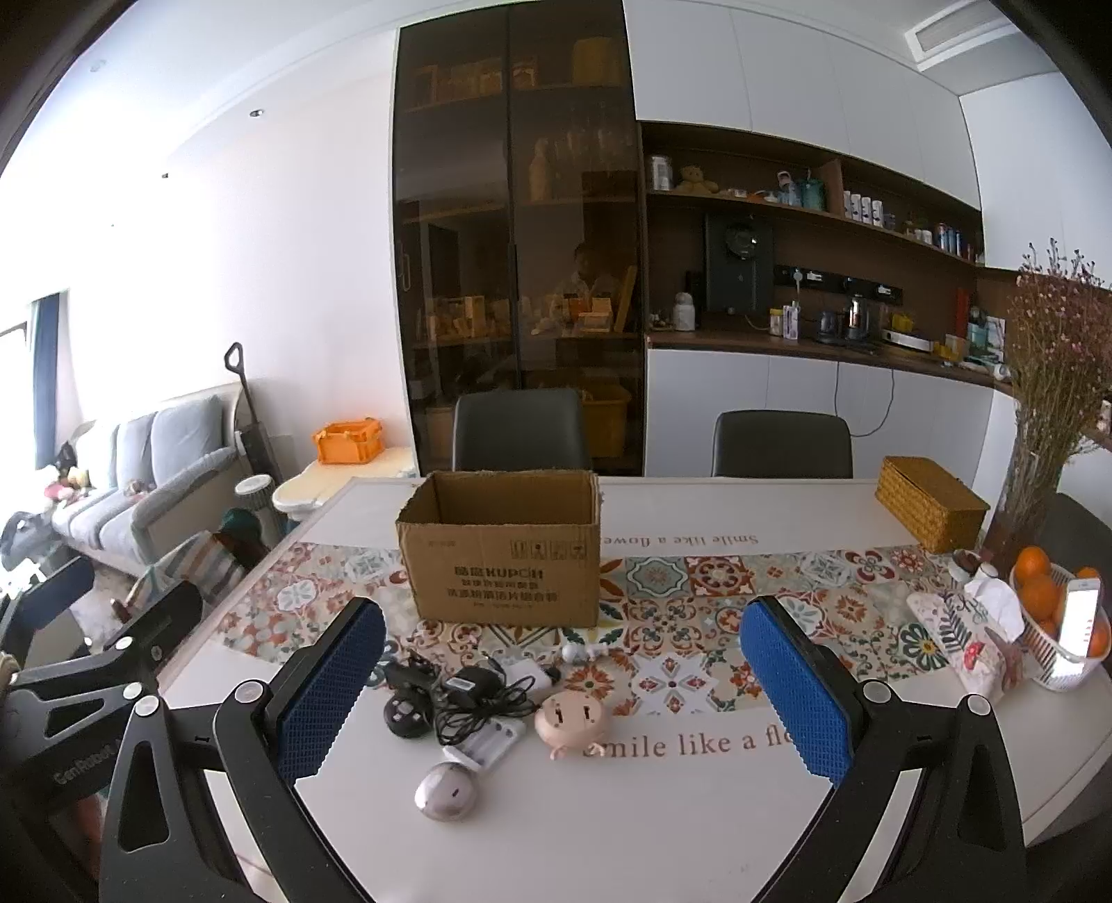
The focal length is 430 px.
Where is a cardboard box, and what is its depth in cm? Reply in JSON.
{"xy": [492, 547], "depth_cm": 45.8}
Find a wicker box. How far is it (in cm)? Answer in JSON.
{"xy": [928, 499], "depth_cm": 57.0}
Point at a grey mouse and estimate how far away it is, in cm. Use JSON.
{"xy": [445, 794], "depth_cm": 27.8}
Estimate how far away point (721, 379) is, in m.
1.224
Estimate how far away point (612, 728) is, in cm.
37.2
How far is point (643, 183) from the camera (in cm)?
111.1
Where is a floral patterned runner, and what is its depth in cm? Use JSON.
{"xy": [669, 615], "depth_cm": 52.0}
